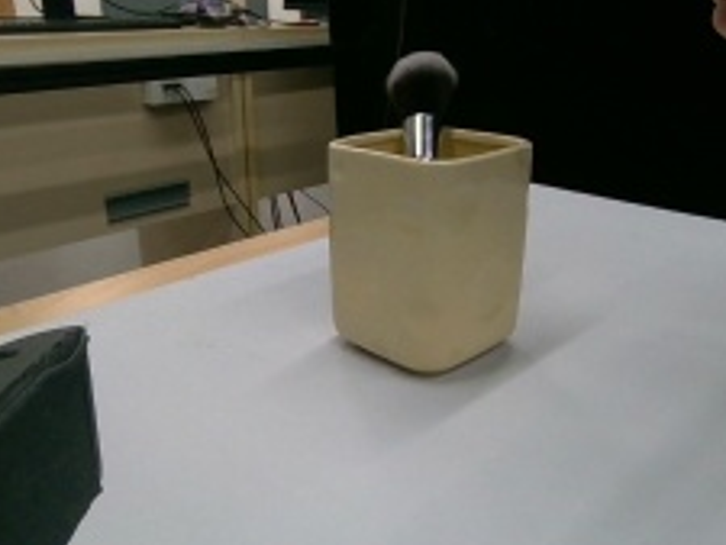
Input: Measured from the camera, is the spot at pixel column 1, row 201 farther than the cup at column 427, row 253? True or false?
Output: True
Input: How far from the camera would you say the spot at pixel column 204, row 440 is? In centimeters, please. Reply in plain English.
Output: Seen from the camera, the spot at pixel column 204, row 440 lies at a depth of 30.1 centimeters.
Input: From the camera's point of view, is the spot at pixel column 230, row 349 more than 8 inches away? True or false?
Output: True
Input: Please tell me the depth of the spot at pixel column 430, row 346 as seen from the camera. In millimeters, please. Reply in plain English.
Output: The z-distance from the camera to the spot at pixel column 430, row 346 is 340 millimeters.
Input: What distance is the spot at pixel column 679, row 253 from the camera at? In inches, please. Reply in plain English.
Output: The range from the camera to the spot at pixel column 679, row 253 is 20.9 inches.
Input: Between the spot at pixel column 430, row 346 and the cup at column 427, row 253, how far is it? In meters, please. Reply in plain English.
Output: Between the cup at column 427, row 253 and the spot at pixel column 430, row 346, the distance is 0.048 meters.
